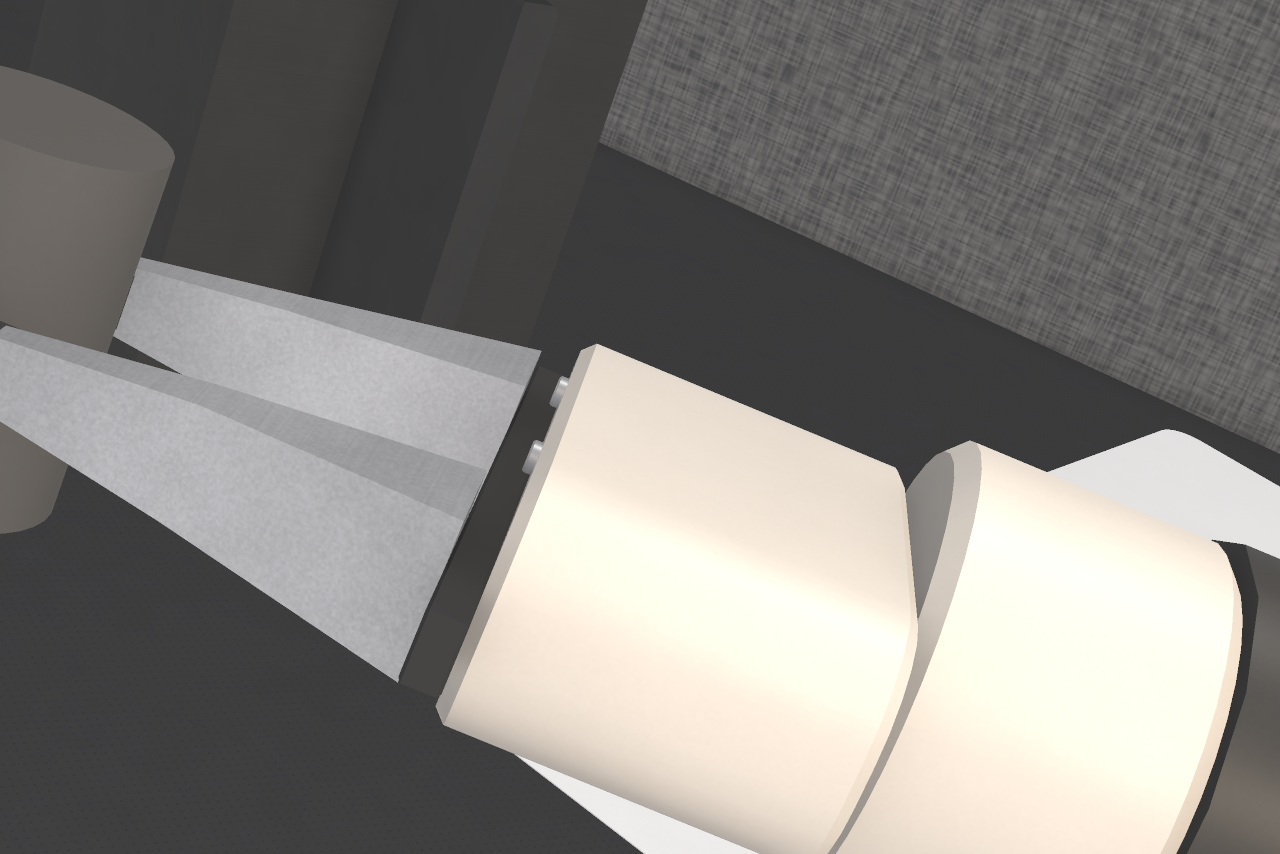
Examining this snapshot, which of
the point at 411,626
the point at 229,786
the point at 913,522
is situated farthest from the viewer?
the point at 229,786

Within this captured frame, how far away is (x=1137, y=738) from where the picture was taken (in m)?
0.323

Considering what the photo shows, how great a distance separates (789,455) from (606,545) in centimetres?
6.2

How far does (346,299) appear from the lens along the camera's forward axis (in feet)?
7.099

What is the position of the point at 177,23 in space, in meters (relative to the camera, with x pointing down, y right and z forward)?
(-0.364, -0.417, 2.111)

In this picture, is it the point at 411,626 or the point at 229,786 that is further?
the point at 229,786

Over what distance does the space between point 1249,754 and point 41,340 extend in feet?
0.582

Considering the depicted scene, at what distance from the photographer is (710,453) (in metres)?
0.351

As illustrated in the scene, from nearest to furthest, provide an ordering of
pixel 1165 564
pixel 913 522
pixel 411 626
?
1. pixel 411 626
2. pixel 1165 564
3. pixel 913 522

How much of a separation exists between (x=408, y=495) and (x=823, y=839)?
7.3 centimetres

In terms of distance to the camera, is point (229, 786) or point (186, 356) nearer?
point (186, 356)

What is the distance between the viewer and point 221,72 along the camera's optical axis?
2051 mm

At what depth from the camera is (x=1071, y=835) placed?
1.061 ft

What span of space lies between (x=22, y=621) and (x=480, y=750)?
1.300 ft

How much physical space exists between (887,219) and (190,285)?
3145 millimetres

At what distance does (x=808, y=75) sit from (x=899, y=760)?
3188 mm

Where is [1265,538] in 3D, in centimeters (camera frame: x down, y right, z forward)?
(3.6, 20.0, 74.7)

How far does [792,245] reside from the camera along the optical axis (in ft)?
11.378

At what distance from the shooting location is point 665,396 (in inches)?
14.52

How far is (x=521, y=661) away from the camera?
31.1 cm

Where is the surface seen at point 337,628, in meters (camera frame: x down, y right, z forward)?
(0.027, -0.041, 0.319)

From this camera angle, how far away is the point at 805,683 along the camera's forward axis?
31.0 centimetres

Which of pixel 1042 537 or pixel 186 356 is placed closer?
pixel 1042 537
